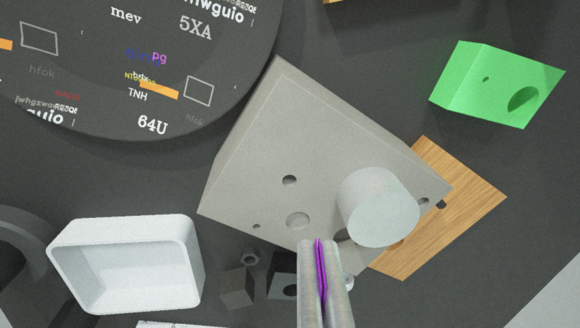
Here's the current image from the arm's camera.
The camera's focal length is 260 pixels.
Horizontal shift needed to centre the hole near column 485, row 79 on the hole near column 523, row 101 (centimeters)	4 centimeters
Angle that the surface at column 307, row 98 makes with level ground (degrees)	0 deg
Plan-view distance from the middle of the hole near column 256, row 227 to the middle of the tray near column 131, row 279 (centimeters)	16 centimeters
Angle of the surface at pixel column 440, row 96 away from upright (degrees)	0 deg
